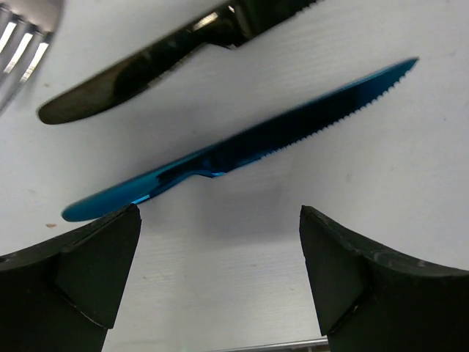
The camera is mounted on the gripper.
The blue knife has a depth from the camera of 153 mm.
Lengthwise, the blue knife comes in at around 206 mm.
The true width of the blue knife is 18 mm.
